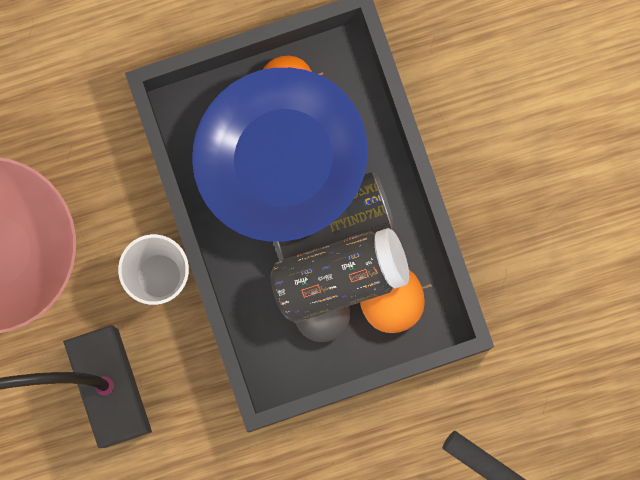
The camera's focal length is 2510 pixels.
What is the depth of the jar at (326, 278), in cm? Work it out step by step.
Real span ~ 13.5 cm
Opposite edges: (274, 296), (404, 253)
Span in the image = sqrt((404 - 274)**2 + (296 - 253)**2) = 137 px
Distance from the camera = focal length * real span / span in the image = 2510 * 13.5 / 137 = 247.3 cm
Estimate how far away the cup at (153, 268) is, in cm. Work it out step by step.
Real span ~ 6.9 cm
Opposite edges: (129, 294), (177, 245)
Span in the image = sqrt((177 - 129)**2 + (294 - 245)**2) = 69 px
Distance from the camera = focal length * real span / span in the image = 2510 * 6.9 / 69 = 251.0 cm
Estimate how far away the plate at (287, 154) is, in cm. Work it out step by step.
Real span ~ 17.7 cm
Opposite edges: (193, 154), (367, 154)
Span in the image = 367 - 193 = 174 px
Distance from the camera = focal length * real span / span in the image = 2510 * 17.7 / 174 = 255.3 cm
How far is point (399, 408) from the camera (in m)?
2.57
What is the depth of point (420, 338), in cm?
256.9
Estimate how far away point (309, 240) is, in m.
2.52
